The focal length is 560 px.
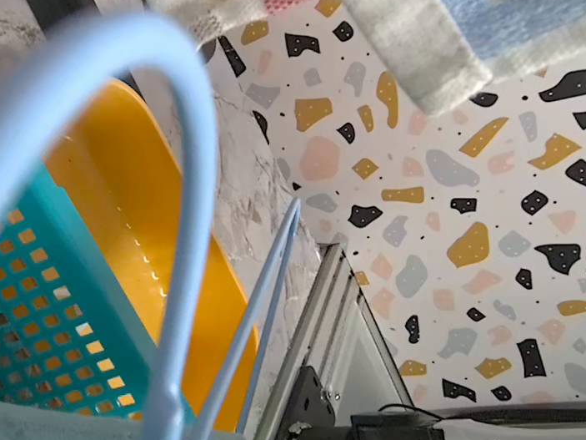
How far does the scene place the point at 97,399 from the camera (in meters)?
0.28

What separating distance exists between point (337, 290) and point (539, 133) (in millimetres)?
284

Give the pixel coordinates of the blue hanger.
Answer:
(99, 47)

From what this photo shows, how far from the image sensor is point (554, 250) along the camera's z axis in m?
0.79

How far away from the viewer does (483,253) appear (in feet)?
2.62

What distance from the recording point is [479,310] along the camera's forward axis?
0.83 m

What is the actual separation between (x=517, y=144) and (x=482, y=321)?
9.01 inches

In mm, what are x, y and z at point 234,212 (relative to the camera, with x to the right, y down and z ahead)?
(-67, -7, 602)

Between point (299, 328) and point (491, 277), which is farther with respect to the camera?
point (491, 277)

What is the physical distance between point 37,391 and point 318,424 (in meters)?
0.38

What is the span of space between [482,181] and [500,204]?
34mm

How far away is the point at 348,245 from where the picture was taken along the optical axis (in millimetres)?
824

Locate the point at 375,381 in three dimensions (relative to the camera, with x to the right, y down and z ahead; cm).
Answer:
(9.3, 19.6, 81.3)

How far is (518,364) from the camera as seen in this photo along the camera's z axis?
33.82 inches

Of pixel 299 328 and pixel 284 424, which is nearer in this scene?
pixel 284 424

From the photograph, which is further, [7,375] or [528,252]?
[528,252]

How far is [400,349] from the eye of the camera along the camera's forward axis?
0.88 m

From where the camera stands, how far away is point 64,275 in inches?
9.86
